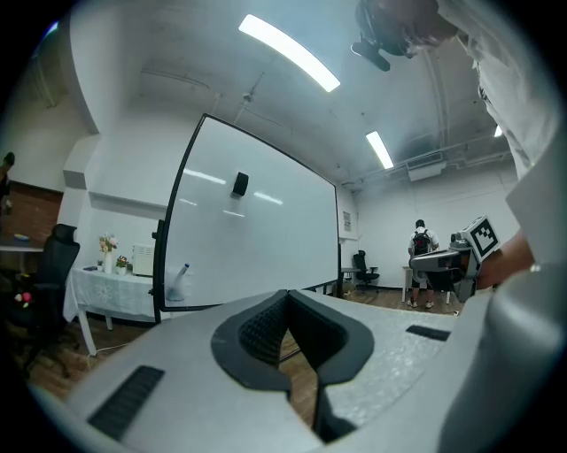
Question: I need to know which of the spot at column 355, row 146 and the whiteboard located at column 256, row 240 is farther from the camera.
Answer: spot at column 355, row 146

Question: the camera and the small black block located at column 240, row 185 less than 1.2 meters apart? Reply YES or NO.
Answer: YES

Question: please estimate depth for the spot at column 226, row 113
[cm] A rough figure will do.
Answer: 169

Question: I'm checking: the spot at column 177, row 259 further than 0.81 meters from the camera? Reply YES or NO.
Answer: NO

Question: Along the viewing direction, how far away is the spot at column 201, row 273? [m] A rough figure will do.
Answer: 0.44

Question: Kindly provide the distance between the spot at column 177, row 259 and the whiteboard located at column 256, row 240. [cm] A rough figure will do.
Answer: 34

